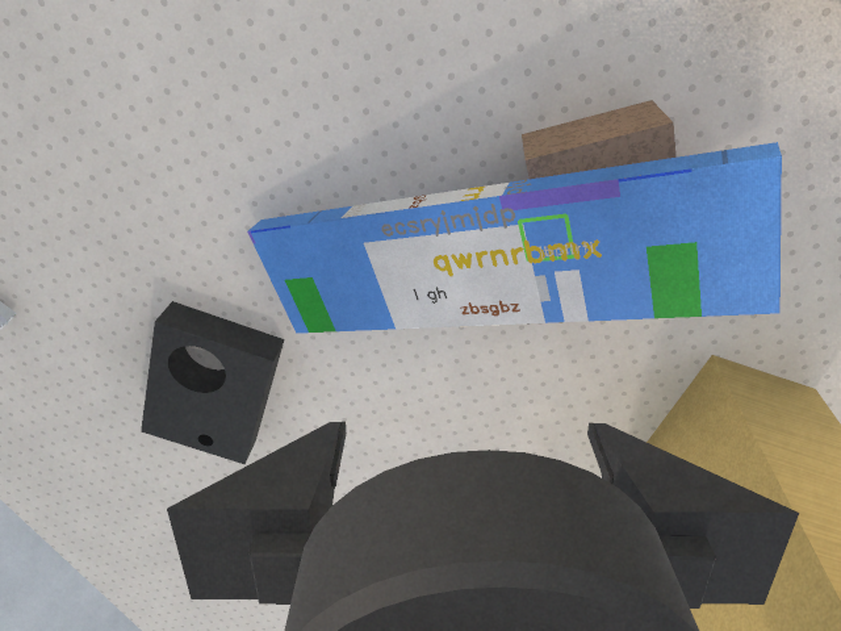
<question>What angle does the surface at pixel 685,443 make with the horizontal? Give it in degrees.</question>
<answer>90°</answer>
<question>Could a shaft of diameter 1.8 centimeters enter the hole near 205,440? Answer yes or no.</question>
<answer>no</answer>
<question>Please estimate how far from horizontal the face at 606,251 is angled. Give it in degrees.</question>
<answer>15°</answer>
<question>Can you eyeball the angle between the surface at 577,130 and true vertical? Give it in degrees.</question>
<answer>0°</answer>
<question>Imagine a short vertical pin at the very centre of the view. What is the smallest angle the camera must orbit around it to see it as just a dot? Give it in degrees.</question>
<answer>33°</answer>
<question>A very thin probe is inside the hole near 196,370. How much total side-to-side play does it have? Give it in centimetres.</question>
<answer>2.8 centimeters</answer>
